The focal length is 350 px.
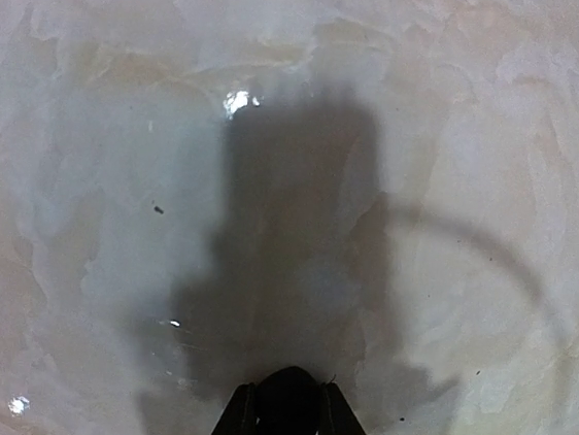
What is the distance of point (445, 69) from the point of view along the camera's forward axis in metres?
0.078

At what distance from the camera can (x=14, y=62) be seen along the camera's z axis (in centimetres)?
7.1

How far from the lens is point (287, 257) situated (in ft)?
0.283

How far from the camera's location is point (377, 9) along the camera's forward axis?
0.244ft

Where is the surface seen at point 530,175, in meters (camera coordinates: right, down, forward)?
(0.070, -0.012, 0.085)

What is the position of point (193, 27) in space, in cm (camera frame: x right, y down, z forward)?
(-2.3, -4.5, 7.3)

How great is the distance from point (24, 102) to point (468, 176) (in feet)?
0.400

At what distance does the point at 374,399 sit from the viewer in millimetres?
98

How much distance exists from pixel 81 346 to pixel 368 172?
97 millimetres

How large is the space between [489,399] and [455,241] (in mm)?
68

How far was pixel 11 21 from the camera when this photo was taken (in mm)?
68

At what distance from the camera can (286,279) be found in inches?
3.44

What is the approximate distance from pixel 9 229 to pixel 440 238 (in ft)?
0.402

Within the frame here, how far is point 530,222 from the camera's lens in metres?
0.088

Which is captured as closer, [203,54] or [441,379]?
[203,54]

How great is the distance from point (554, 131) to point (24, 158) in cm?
15.3

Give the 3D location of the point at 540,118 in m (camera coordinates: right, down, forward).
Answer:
(0.073, -0.029, 0.082)

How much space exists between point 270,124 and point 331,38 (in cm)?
2.5

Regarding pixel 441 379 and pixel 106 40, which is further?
pixel 441 379

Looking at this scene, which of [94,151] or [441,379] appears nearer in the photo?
[94,151]

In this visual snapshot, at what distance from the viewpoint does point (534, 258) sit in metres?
0.091
